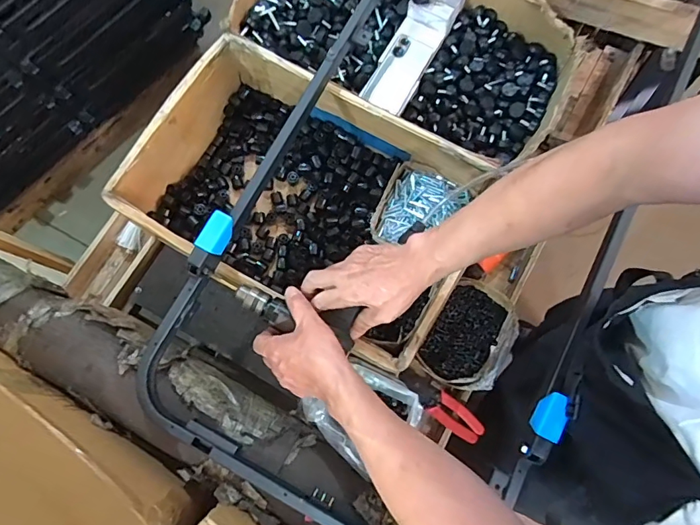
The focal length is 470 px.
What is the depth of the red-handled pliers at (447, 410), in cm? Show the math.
Opposite edges: (399, 374), (481, 436)
True size across the line of sight ≈ 17.7 cm
Apparent size = sqrt((481 - 399)^2 + (436 - 374)^2) = 103 px
Distance = focal length * true size / apparent size = 470 * 17.7 / 103 = 80.8 cm
